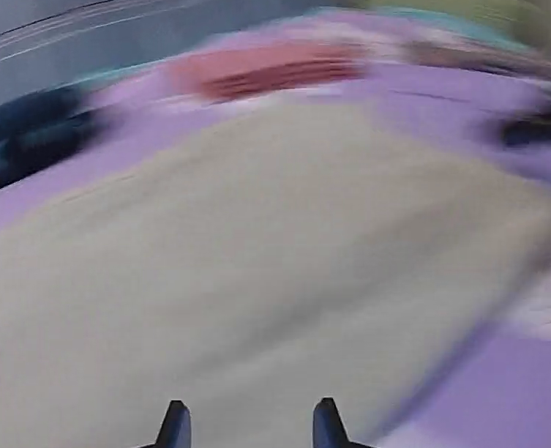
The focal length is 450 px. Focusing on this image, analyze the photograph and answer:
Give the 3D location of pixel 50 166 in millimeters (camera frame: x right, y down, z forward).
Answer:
(-233, -68, 433)

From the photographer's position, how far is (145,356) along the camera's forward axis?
0.215m

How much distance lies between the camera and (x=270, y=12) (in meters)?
1.163

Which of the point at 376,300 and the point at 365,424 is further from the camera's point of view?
the point at 376,300

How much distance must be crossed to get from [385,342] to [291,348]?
47 millimetres

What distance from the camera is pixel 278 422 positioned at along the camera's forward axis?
7.12 inches

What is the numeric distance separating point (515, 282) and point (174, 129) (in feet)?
1.117

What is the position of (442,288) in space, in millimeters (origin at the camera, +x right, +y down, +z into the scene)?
(95, 34, 244)

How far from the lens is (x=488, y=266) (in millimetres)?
258

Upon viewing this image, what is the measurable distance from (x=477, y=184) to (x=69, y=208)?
32.1 centimetres

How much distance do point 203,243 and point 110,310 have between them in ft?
0.246

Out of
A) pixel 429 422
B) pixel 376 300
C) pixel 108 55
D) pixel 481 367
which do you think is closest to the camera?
pixel 429 422

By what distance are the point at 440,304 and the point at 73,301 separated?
21.5 centimetres

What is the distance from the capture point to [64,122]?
424 mm

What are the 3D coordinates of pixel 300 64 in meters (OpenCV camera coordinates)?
(0.031, -0.192, 0.520)

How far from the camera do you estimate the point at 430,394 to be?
187mm

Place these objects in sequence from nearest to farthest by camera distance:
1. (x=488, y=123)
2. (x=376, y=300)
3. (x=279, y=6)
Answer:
(x=376, y=300) < (x=488, y=123) < (x=279, y=6)

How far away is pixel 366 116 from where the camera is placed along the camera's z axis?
40.9 cm

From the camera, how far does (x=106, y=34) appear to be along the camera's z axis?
969 mm

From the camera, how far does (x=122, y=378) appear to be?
0.204 meters

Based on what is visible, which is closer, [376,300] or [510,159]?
[376,300]

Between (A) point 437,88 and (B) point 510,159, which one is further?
(A) point 437,88

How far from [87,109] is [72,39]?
64.7 cm
